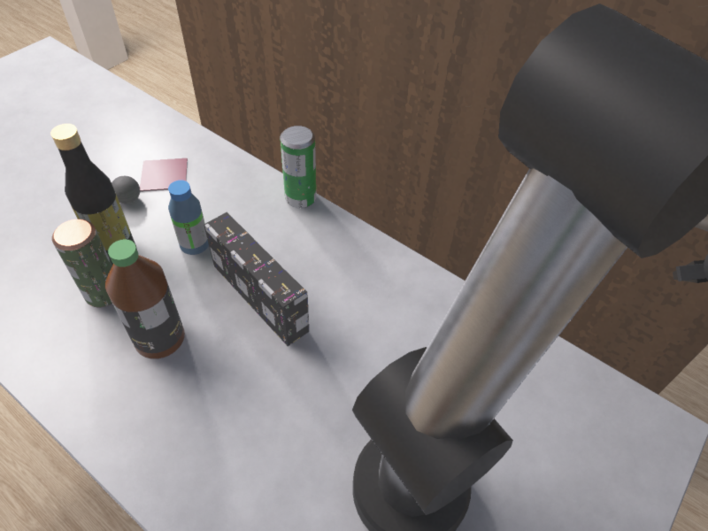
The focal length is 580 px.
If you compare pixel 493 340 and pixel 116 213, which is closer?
pixel 493 340

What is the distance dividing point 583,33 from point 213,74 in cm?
143.0

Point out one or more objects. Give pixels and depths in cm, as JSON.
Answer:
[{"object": "bottle", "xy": [187, 219], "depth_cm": 83.3}, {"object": "box", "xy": [258, 278], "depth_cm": 75.0}, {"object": "can", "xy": [298, 165], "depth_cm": 88.8}]

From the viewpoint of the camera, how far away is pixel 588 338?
130.3cm

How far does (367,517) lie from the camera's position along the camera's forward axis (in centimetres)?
62.9

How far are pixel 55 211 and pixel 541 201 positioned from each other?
33.13 inches

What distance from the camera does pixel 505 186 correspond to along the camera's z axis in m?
1.18

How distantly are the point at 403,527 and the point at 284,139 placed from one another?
1.819 ft

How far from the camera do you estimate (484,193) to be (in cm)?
123.0

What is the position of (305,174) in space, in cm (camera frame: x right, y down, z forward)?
(-7.6, -14.2, 90.6)

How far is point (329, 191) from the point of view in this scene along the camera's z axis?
158.6 centimetres

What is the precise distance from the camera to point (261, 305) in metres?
0.79

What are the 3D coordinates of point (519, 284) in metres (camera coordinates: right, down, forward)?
(0.109, 0.013, 0.380)

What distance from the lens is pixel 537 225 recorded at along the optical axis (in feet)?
1.18

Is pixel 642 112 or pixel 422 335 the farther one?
pixel 422 335

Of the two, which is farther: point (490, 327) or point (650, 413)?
point (650, 413)

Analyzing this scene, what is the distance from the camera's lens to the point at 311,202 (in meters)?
0.96

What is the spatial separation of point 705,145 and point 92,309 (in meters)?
0.78
